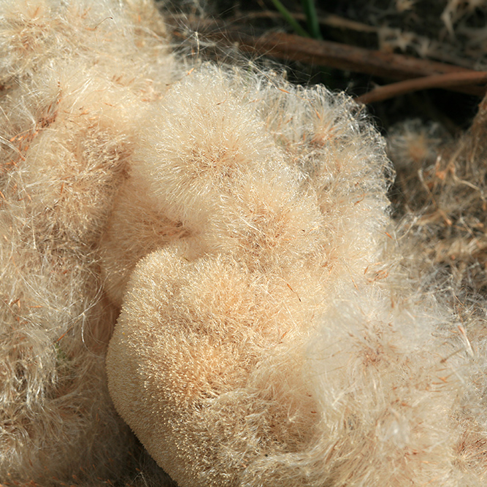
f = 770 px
Along the viewing direction, how far away is the thin woody stick at (327, 52)?
335 mm
The thin woody stick at (327, 52): how wide?
11 mm
